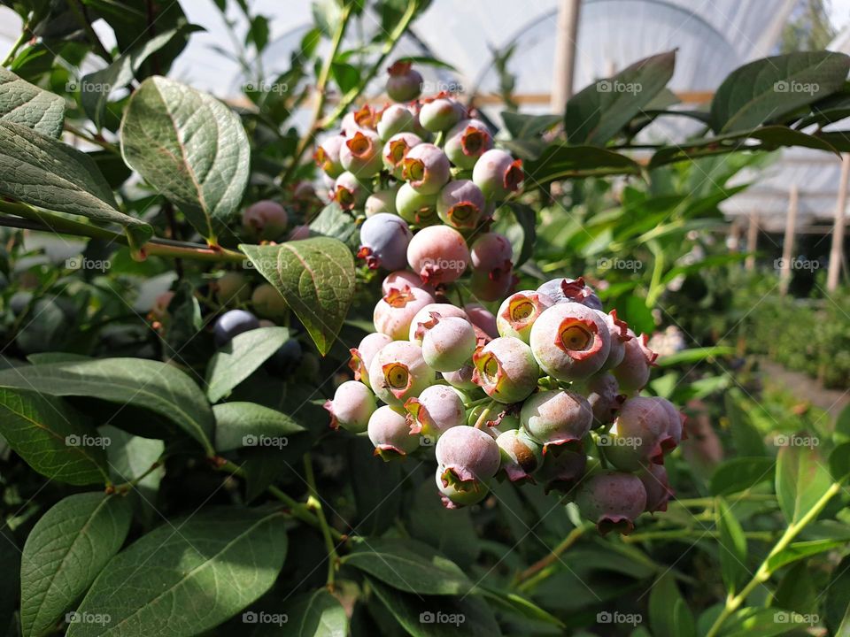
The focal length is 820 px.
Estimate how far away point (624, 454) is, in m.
0.152
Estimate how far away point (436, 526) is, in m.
0.233
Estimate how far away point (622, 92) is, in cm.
21.7
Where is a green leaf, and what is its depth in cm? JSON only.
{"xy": [187, 150], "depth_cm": 18.7}
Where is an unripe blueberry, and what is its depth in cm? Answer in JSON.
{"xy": [569, 341], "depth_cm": 14.3}
